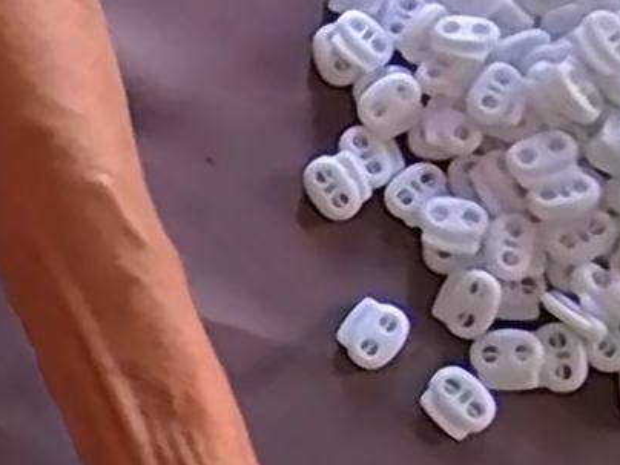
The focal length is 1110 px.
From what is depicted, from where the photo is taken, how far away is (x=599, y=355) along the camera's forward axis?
1.210ft

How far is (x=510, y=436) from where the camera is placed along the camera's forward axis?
1.190ft

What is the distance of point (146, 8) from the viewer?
396 mm

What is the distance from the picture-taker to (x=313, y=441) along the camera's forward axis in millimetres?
359

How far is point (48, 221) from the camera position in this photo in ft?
0.94

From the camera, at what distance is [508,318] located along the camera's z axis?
372 millimetres

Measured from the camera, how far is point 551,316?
1.219 ft

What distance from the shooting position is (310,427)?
1.182 feet

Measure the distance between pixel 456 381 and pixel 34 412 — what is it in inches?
5.36

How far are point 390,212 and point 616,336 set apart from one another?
81 mm

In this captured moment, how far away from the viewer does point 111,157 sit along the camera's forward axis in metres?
0.29

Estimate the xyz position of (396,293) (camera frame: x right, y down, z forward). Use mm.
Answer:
(28, 21, 374)

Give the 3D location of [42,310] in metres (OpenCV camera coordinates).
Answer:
(-0.072, 0.021, 0.291)

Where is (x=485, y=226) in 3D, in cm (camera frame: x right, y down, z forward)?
(5.6, -0.2, 37.1)

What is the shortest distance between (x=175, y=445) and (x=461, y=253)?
13.7 cm
